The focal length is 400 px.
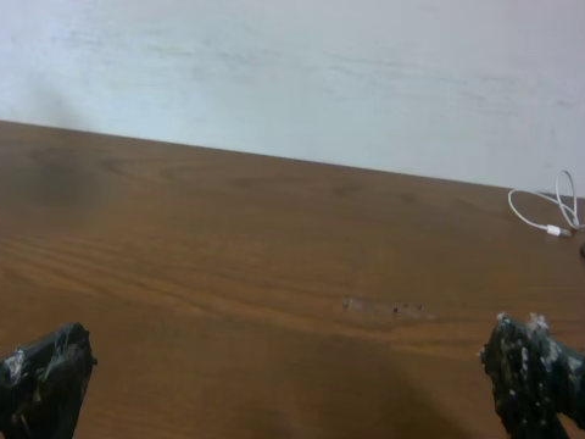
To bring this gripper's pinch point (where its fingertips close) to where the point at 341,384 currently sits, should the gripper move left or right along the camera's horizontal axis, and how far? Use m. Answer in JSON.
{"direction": "right", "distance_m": 0.039}

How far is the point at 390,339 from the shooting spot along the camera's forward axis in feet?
1.071

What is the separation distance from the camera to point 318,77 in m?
0.560

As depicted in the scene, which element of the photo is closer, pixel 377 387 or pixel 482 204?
pixel 377 387

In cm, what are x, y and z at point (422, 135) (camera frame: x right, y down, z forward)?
(19.0, -12.2, 58.4)

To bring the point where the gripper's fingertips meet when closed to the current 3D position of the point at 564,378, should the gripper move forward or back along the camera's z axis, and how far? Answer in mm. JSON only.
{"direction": "back", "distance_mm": 21}

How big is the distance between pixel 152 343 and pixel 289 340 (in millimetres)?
106

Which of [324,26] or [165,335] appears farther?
[324,26]

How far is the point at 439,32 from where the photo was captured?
513 millimetres

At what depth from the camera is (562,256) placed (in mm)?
454

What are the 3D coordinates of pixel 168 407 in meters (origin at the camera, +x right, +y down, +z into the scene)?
(-0.082, 0.125, 0.258)

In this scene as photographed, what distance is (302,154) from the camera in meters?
0.623

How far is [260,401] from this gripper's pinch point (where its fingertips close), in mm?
197

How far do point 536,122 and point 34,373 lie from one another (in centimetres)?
63.9

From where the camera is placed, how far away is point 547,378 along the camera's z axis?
0.253ft

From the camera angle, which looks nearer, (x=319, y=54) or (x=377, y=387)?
(x=377, y=387)

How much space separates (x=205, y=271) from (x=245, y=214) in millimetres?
112

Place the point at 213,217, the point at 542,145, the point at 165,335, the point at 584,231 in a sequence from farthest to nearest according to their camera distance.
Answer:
the point at 542,145, the point at 584,231, the point at 213,217, the point at 165,335

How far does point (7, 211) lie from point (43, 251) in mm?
101

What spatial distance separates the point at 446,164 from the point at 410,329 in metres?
0.343

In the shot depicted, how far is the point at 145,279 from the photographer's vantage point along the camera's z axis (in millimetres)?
359

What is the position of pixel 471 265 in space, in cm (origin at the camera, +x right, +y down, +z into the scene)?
(18.9, 4.8, 42.4)

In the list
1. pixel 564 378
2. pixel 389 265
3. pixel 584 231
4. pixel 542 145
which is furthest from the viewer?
pixel 542 145

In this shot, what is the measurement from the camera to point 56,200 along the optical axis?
46.2cm

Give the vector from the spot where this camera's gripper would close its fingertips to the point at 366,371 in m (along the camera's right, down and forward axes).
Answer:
(0.058, 0.079, 0.204)

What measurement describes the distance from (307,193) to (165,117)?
272 mm

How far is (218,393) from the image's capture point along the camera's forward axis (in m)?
0.271
